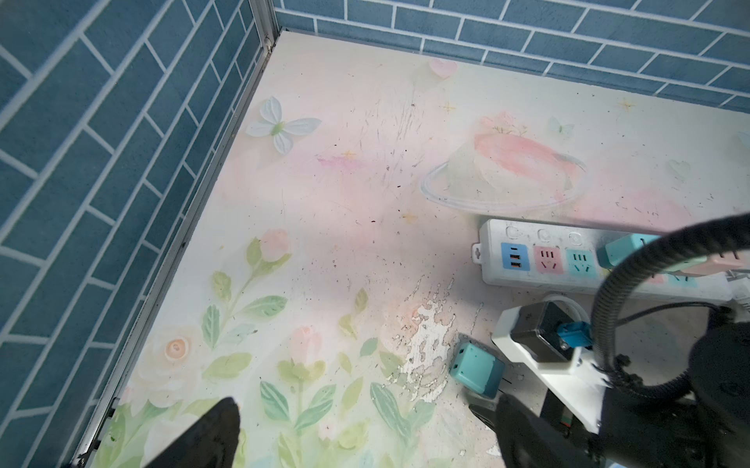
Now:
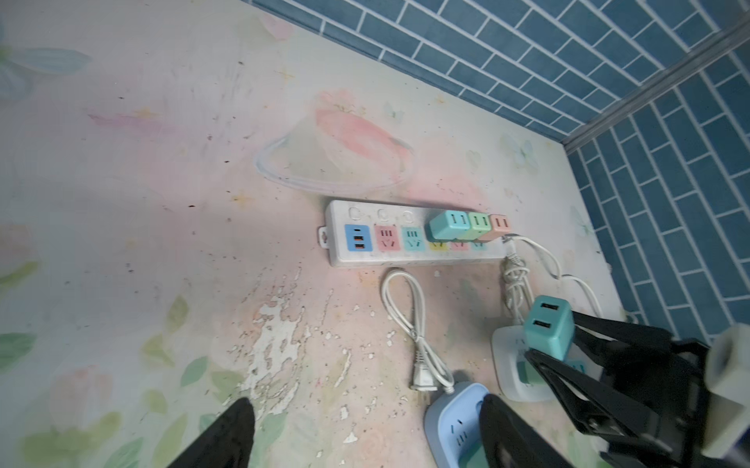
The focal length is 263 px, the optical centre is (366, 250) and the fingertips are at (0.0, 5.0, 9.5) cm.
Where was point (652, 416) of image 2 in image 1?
out of view
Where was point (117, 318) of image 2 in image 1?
[326, 297]
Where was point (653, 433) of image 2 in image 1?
out of view
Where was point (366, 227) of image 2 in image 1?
[524, 247]
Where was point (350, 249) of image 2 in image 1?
[505, 267]
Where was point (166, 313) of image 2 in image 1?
[353, 299]
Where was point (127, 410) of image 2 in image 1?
[328, 362]
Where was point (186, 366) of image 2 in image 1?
[364, 341]
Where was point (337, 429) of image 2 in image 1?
[480, 436]
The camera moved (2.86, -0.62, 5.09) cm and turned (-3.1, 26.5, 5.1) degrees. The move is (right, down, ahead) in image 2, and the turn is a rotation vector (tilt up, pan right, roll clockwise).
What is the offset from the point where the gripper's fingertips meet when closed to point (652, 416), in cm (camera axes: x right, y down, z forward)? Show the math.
Match in image 1: out of view, so can't triangulate
Estimated depth ~ 18.5 cm
Right of the camera ~ 20.3 cm
Down from the camera ~ 10.9 cm
From the fingertips = (right, down, depth) - fingertips = (20.3, 10.9, 18.5) - (0.0, 5.0, 9.5) = (20.3, 5.9, 9.0) cm
Between the fingers? no
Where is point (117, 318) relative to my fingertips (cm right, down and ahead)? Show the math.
Match in image 1: (326, 297)
Lens distortion: small
Without the rotation = (326, 297) rotated by (3.1, -26.5, -5.1) degrees = (187, 300)
Parallax in x = 187 - 117 = 70 px
Pixels from centre = 187 - 366 = -179 px
Depth = (focal length * move right - pixels from centre * move ahead) / parallax = (263 * 2.86 - (-179) * 5.09) / 70 = (752.18 - (-911.11)) / 70 = 1663.29 / 70 = 23.8 cm
Right of the camera ~ -22.6 cm
Down from the camera ~ 5.6 cm
From the fingertips = (right, down, depth) - fingertips = (-22.6, 5.6, 23.8) - (0.0, 5.0, 9.5) = (-22.6, 0.6, 14.3) cm
Between the fingers? no
